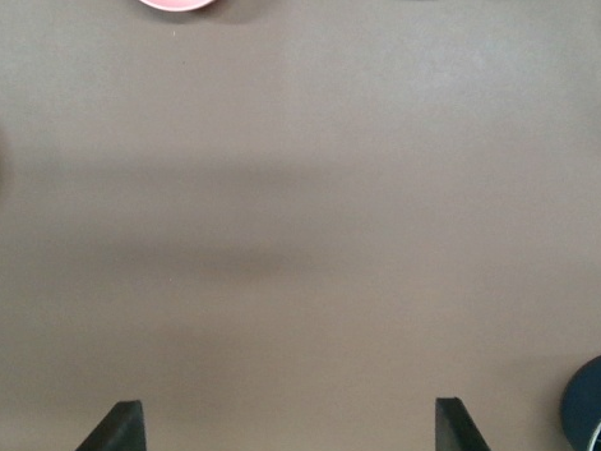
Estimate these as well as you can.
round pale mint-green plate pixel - Not in view
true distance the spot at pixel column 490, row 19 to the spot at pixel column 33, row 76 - 19.4in
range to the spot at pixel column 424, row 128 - 20.7in
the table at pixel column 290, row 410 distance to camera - 24.5in
